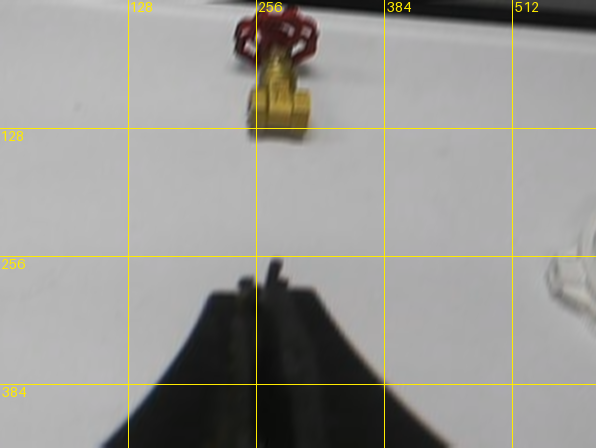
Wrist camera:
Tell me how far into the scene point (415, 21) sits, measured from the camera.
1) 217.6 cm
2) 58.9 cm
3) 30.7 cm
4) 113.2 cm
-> 2
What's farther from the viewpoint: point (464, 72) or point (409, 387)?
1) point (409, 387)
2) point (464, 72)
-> 2
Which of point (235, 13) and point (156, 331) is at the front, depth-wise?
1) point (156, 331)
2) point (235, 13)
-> 1
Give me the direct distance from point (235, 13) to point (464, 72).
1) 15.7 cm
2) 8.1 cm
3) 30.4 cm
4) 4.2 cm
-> 1
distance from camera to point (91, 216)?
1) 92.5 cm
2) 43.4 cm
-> 2
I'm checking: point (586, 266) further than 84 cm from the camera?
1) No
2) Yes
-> 1
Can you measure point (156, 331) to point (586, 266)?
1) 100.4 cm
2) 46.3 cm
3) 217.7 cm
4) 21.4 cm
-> 4
